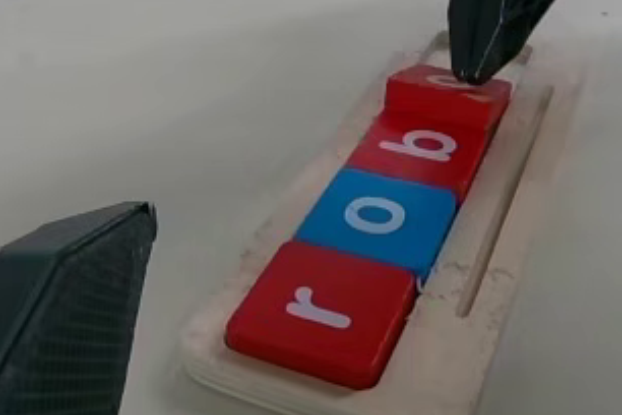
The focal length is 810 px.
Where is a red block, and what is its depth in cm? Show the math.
Pixel: (322, 314)
Edge pixels: (253, 289), (396, 335)
Span in pixels = sqrt((396 - 253)**2 + (335 - 289)**2) = 150 px
True span ~ 3.4 cm
Depth = focal length * true span / span in pixels = 810 * 3.4 / 150 = 18.4 cm
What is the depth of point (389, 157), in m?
0.23
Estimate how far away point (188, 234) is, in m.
0.22
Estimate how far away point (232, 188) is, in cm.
24.1
